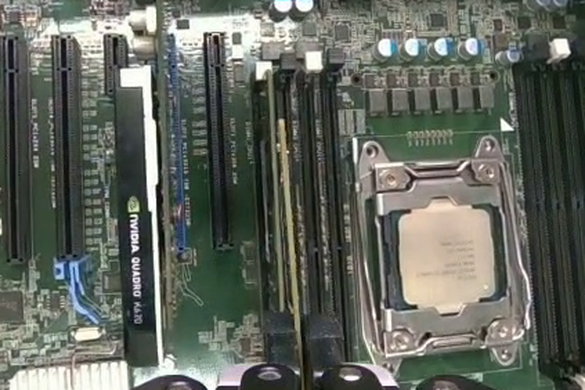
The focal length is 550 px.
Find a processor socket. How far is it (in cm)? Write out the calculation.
Position in the image: (447, 260)
Opposite edges: (440, 162), (442, 352)
Size in pixels = √((442 - 440)² + (352 - 162)²) = 190 px
Actual size ≈ 8.2 cm
Distance from the camera = focal length · actual size / size in pixels = 550 · 8.2 / 190 = 23.7 cm
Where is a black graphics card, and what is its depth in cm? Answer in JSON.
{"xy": [138, 231], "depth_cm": 15.9}
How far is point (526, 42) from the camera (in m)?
0.258
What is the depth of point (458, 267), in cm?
23.6
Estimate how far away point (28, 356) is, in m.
0.215
